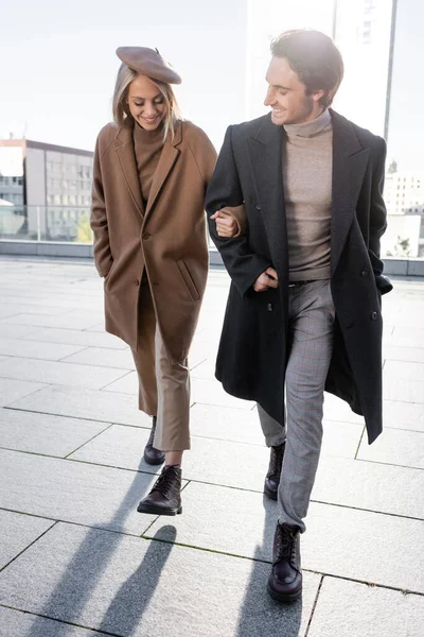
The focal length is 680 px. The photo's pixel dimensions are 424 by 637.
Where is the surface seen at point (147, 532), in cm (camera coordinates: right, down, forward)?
(-26, 87, 279)

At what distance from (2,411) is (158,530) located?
74.7 inches

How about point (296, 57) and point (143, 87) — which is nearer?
point (296, 57)

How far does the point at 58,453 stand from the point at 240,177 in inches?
71.9

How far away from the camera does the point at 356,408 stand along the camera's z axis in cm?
273

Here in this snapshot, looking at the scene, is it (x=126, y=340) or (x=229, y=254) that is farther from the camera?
(x=126, y=340)

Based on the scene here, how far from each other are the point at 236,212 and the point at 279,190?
22 cm

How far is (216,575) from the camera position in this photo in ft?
8.09

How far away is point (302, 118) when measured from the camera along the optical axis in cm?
241

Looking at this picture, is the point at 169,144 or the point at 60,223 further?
the point at 60,223

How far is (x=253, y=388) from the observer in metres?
2.77

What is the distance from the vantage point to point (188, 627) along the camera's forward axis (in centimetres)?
217

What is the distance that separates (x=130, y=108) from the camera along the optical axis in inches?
112

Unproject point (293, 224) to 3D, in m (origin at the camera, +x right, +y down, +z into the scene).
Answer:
(0.30, -0.34, 2.50)

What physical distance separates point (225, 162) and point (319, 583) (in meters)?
1.59

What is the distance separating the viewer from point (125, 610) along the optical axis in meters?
2.25

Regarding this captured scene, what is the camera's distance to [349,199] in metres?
2.40

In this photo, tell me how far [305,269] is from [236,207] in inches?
14.1

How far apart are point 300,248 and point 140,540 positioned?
131 centimetres

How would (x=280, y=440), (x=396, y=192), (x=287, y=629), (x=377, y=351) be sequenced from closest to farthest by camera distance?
(x=287, y=629) → (x=377, y=351) → (x=280, y=440) → (x=396, y=192)

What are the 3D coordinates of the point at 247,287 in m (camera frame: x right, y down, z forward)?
(0.13, -0.12, 2.51)

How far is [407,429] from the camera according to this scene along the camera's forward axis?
4.11m

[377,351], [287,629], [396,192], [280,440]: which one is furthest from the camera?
[396,192]
